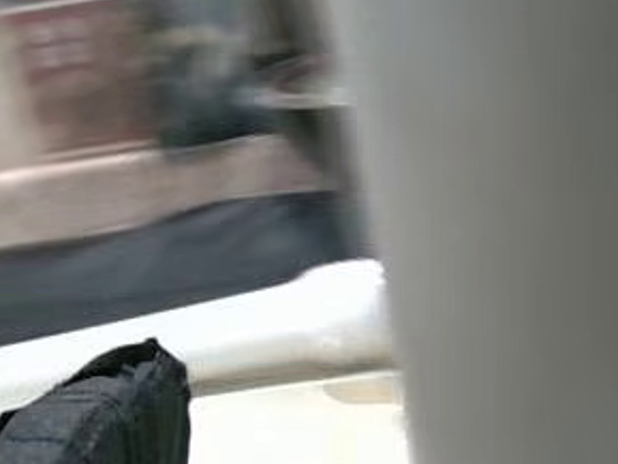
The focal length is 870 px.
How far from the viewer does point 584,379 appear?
0.056 meters

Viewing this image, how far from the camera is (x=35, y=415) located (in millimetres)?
85

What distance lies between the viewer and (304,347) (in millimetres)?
364

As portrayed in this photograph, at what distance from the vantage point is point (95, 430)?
8.1 centimetres

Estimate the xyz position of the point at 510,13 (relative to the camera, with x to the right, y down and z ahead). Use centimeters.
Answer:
(1.2, -1.3, 5.3)

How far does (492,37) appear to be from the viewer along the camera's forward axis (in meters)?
0.054

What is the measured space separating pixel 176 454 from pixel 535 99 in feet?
0.210

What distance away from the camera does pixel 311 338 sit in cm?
36.3

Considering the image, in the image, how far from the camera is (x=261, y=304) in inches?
15.32

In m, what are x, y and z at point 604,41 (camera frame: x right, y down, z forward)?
(0.017, -0.011, 0.050)

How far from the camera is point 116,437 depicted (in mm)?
82

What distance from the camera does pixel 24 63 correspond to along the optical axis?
1062mm

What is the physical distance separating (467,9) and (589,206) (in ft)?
0.049

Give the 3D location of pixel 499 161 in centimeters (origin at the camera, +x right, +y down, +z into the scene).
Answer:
(1.3, -0.5, 5.7)
